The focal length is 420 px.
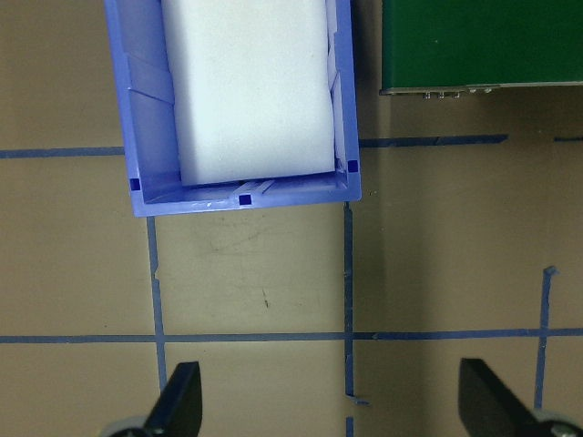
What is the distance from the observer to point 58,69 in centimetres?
49.6

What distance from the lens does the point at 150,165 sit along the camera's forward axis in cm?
39.4

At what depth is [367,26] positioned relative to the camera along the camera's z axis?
46.9 cm

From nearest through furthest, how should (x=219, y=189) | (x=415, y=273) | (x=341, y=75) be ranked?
1. (x=341, y=75)
2. (x=219, y=189)
3. (x=415, y=273)

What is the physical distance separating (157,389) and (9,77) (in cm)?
43.0

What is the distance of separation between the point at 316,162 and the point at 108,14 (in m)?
0.237

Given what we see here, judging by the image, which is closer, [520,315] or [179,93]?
[179,93]

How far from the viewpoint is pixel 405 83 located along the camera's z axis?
407 mm

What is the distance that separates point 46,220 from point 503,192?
22.00 inches

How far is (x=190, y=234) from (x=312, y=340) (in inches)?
8.03

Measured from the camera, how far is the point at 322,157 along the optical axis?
1.509ft

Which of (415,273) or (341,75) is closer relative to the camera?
(341,75)

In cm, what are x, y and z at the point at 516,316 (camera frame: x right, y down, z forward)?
(27.3, 12.0, 51.8)

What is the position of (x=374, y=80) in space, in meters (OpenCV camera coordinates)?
(0.090, -0.157, 0.479)

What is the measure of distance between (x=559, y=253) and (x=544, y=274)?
30mm

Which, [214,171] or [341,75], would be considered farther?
[214,171]

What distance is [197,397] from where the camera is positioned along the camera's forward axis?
0.452 feet

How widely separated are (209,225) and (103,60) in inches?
8.97

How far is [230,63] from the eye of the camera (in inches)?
17.59

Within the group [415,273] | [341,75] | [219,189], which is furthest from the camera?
[415,273]

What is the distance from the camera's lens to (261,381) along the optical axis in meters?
0.551

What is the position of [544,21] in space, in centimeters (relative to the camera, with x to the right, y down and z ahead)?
(23.3, -18.5, 39.3)

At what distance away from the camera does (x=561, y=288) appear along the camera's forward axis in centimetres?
51.0
